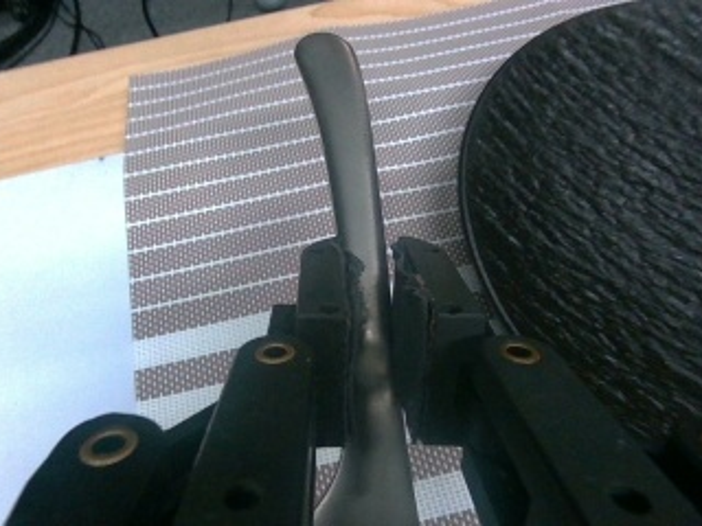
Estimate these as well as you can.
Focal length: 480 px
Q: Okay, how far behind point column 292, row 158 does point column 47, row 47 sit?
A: 94.5 centimeters.
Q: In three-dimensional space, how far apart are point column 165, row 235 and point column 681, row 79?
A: 22.2 centimeters.
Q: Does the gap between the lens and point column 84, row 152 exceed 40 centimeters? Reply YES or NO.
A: NO.
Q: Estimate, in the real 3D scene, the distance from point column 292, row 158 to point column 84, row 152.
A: 10.9 centimeters.
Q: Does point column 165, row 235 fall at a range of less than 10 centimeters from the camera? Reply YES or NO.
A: NO.
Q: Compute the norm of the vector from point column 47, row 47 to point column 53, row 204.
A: 126.0 centimeters.
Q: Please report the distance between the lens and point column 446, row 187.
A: 19.9 centimeters.
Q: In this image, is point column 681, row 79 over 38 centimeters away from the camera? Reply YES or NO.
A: NO.
